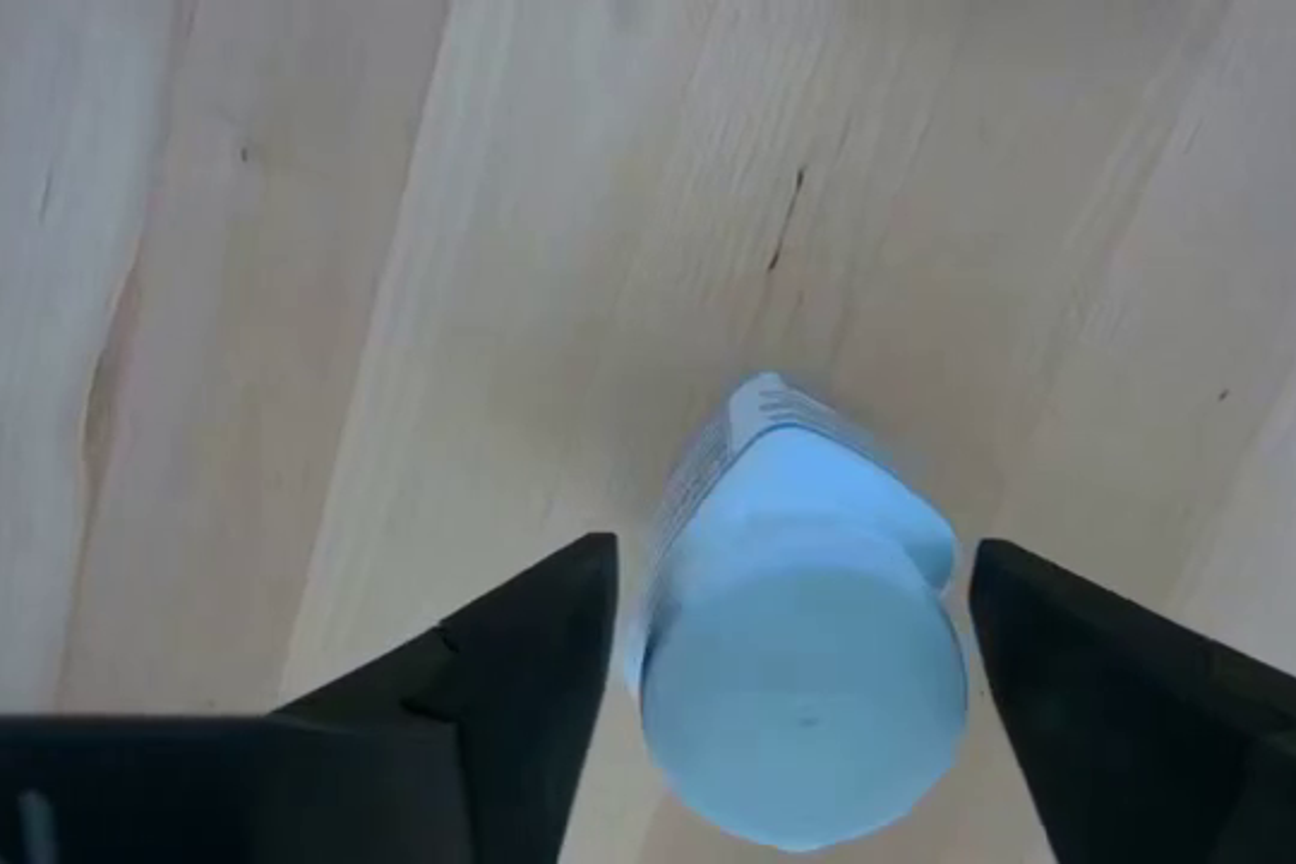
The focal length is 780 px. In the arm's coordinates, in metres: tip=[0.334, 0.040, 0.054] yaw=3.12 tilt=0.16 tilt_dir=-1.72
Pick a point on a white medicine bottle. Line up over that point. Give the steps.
White medicine bottle: at (807, 685)
Going straight down, the gripper lands at: (798, 574)
Error right in the image ≈ -0.002 m
Error up in the image ≈ -0.006 m
Image right, in the arm's axes = (cos(yaw), sin(yaw)) = (cos(3.12), sin(3.12)) = (-1.000, 0.022)
Image up, in the arm's axes = (-sin(yaw), cos(yaw)) = (-0.022, -1.000)
Move = error right · image right + error up · image up = -0.002 · (-1.000, 0.022) + (-0.006) · (-0.022, -1.000) = (0.002, 0.006) m
New position = tip + move = (0.334, 0.040) + (0.002, 0.006) = (0.336, 0.046) m
Length of the move = √(0.002² + 0.006²) = 0.006 m
Lined up before moving (within 0.02 m)? 0.006 < 0.02, so yes
